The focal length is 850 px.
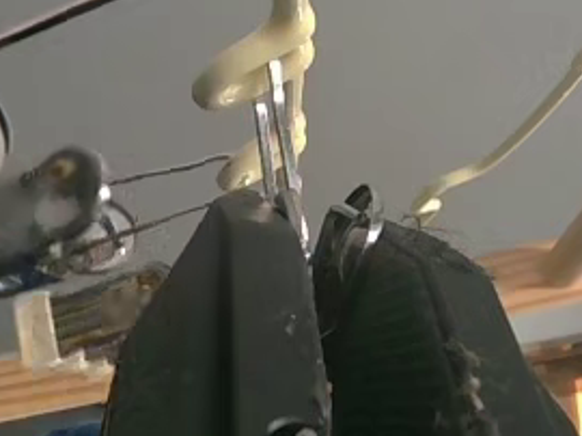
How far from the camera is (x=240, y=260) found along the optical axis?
0.075 m

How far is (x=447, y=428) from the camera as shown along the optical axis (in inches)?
2.66

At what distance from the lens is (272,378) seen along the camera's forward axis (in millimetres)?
65

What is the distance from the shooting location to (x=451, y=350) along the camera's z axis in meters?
0.072

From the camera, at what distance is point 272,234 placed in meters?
0.081

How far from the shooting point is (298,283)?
0.075 meters

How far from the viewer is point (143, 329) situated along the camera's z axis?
0.252ft

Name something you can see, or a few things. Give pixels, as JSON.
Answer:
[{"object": "metal clip", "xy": [281, 128]}]
